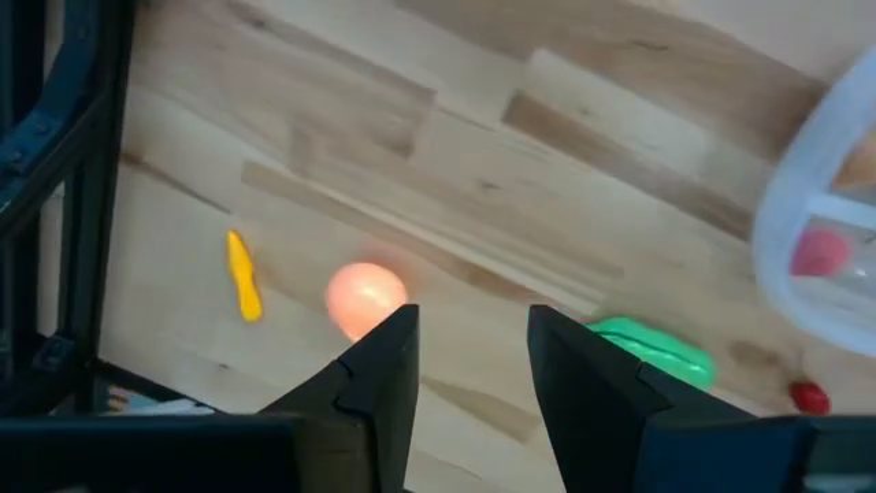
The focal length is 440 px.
Coming at the orange ball from the side opposite the gripper: is that from the left or right in the image?
=> left
In Hebrew reading order, which of the orange ball or the red cherry near <810, 397> would be read last?
=> the orange ball
After rotating the image 180 degrees, would the red cherry near <810, 397> be shown higher than the orange ball?
=> yes
Tapping the red cherry near <810, 397> on its left edge sends it which way, toward the centre or away from the centre of the image?
=> away from the centre
